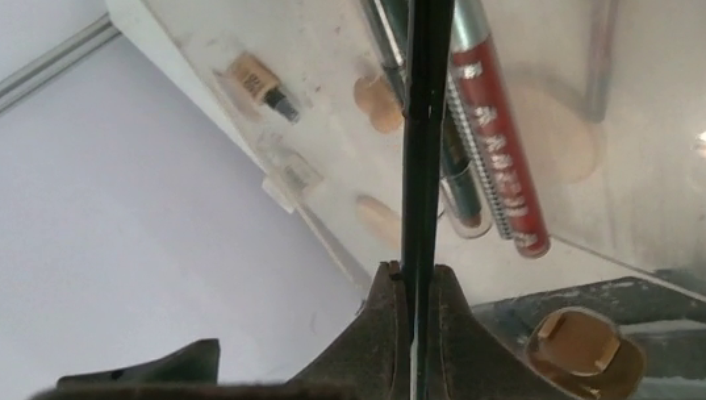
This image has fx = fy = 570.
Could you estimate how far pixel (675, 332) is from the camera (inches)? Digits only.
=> 17.5
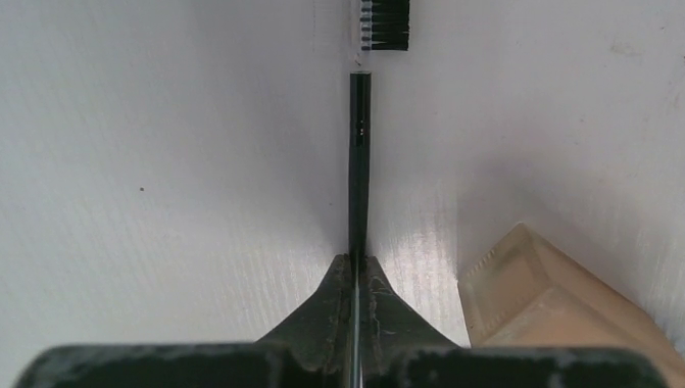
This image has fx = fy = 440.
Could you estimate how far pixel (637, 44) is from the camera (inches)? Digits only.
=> 4.4
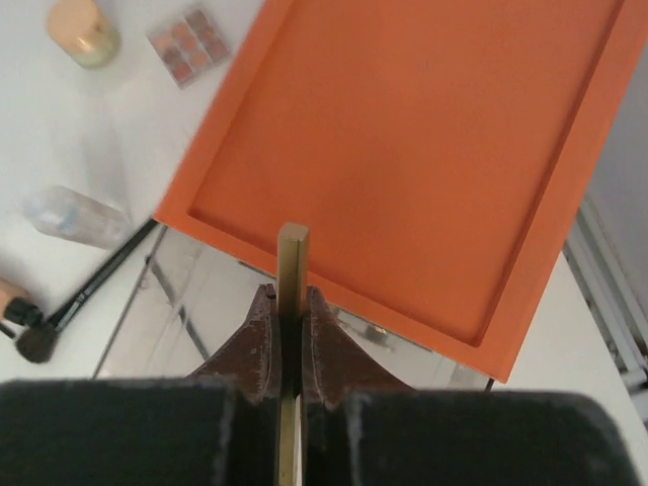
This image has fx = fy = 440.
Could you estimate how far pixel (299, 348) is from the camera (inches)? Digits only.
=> 3.6
